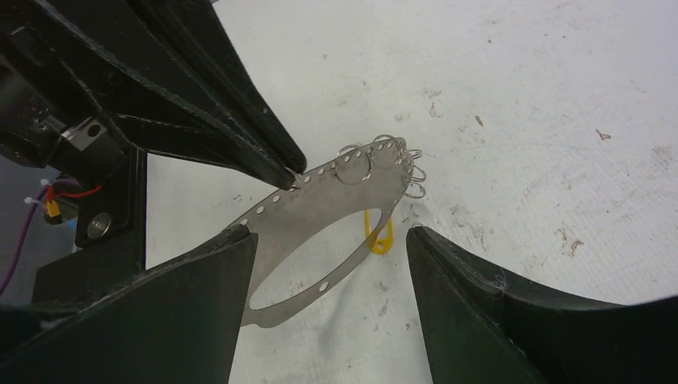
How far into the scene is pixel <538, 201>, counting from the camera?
26.0 cm
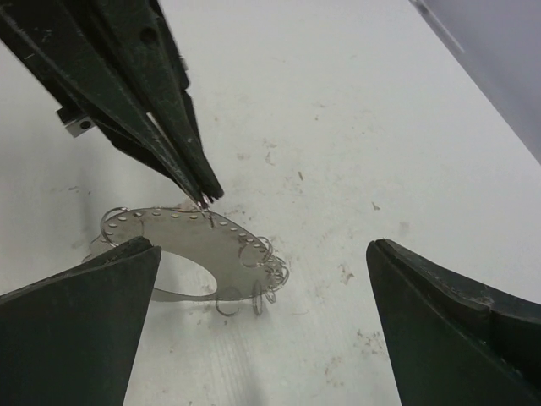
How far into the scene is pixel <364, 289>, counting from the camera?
36.3 cm
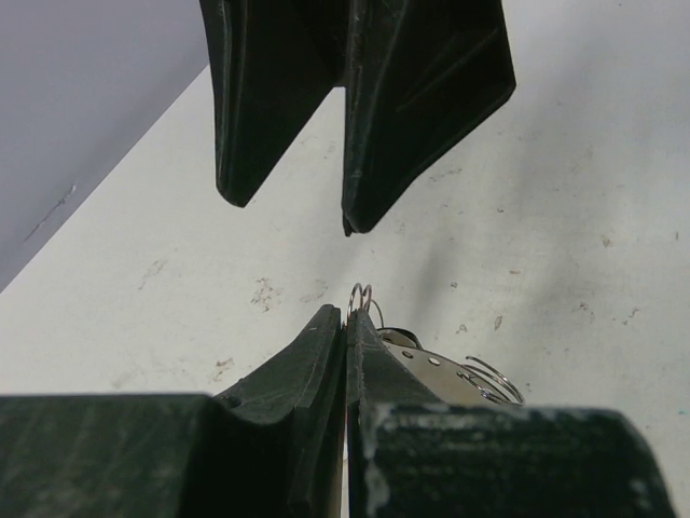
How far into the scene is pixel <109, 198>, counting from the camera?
59.9 cm
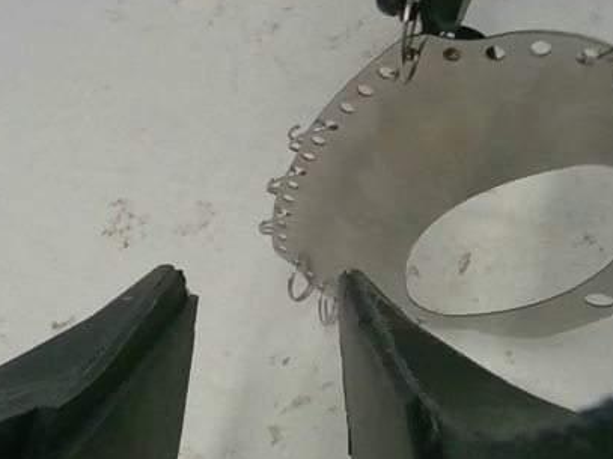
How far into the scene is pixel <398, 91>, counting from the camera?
15.1 cm
